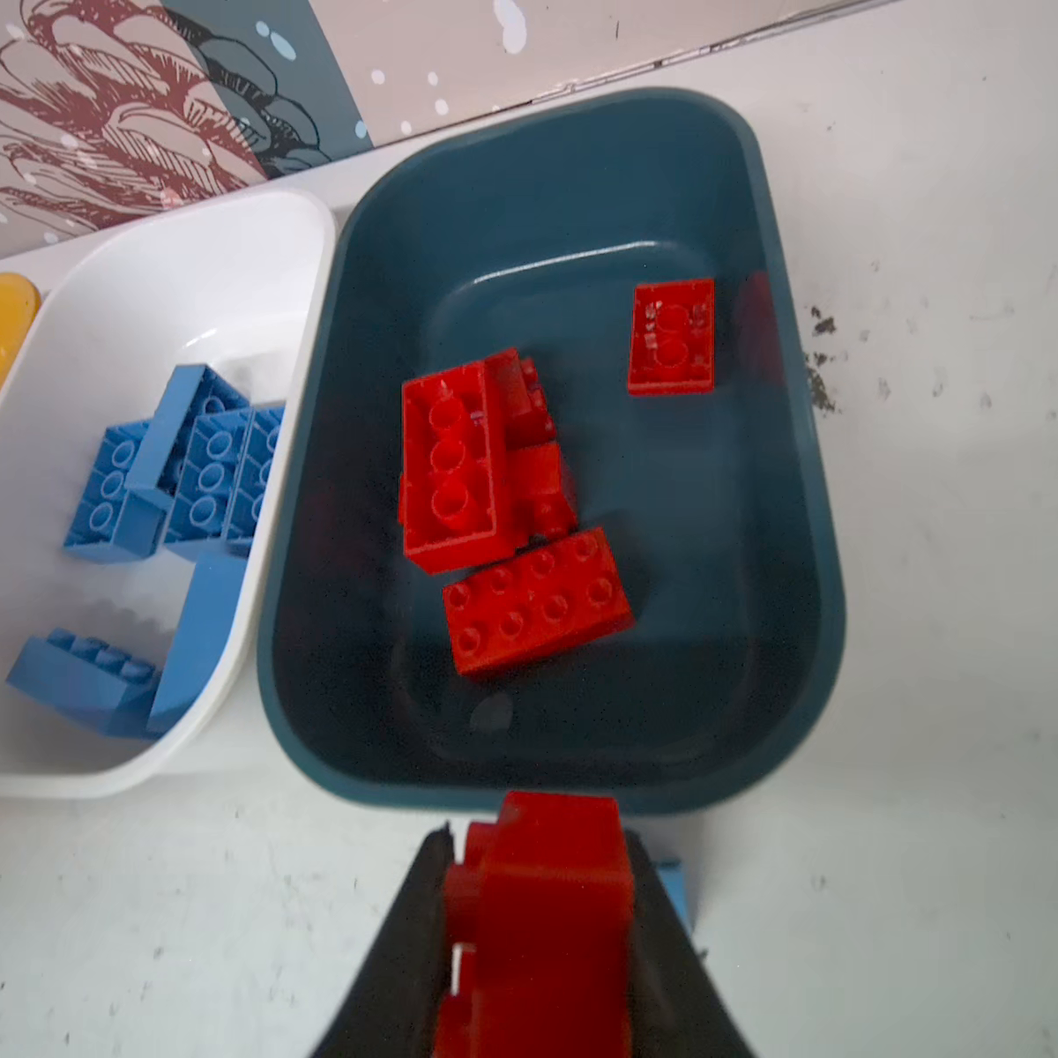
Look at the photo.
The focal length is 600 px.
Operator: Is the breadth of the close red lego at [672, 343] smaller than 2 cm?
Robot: nope
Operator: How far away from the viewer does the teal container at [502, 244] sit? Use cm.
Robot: approx. 28.4 cm
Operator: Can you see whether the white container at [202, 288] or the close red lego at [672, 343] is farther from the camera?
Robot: the white container
